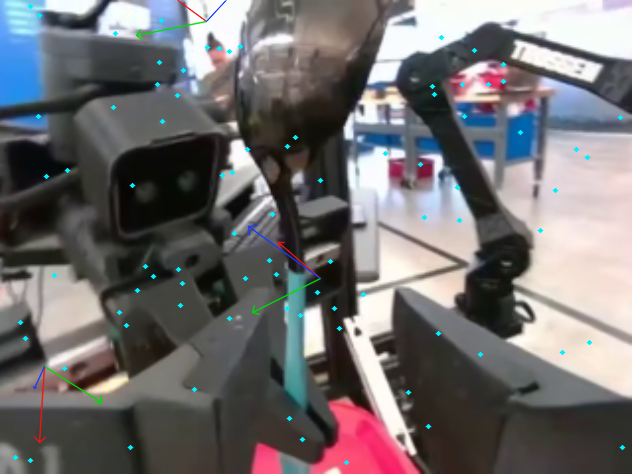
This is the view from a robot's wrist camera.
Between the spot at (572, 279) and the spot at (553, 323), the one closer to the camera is the spot at (553, 323).
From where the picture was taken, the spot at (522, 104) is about 293cm away.
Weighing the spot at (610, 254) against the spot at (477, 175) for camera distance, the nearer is the spot at (477, 175).
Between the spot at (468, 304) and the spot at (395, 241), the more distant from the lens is the spot at (395, 241).
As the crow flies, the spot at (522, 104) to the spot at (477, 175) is 275cm.
